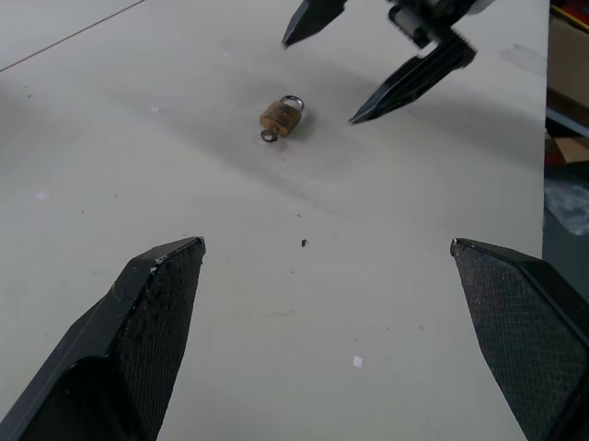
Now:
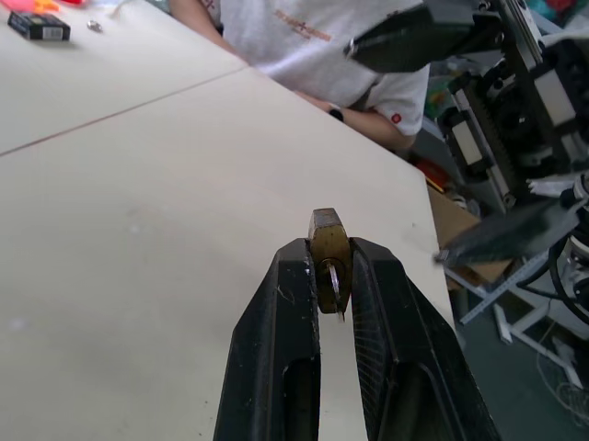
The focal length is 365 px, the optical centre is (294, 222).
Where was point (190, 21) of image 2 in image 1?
out of view
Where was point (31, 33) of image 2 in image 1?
out of view
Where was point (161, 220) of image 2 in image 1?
[241, 53]
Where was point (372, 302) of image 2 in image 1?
on the gripper
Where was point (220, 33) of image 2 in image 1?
out of view
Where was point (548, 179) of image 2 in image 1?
out of view
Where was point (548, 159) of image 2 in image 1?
out of view
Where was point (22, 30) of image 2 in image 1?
out of view
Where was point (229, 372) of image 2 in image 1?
on the gripper
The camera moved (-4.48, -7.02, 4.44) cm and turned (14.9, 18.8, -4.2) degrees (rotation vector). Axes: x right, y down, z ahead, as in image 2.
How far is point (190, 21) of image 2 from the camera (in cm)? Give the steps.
Match in image 1: out of view, so can't triangulate
Estimated depth ≈ 73.7 cm
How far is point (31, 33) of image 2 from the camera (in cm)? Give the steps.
Match in image 1: out of view, so can't triangulate
Estimated depth ≈ 35.8 cm
